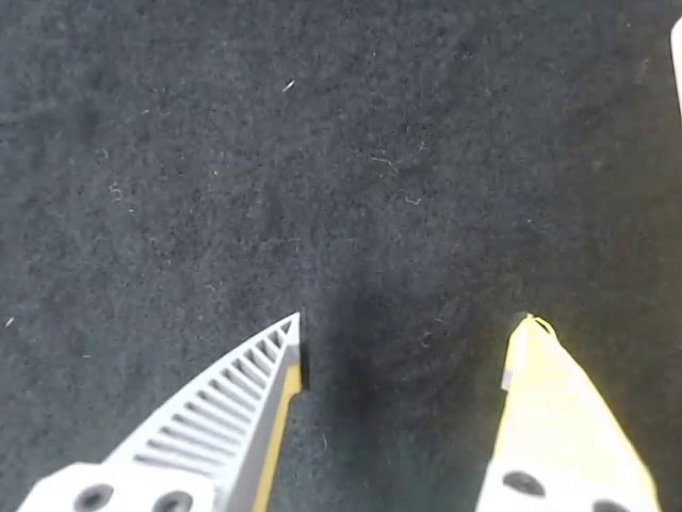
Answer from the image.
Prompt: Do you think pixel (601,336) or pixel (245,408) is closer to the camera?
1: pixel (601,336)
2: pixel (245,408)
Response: 2

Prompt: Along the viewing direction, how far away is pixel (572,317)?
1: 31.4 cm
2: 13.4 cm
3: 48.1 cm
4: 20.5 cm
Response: 2

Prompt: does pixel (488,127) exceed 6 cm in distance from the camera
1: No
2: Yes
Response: 2

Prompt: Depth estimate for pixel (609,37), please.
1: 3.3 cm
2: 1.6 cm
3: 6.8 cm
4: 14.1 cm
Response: 4

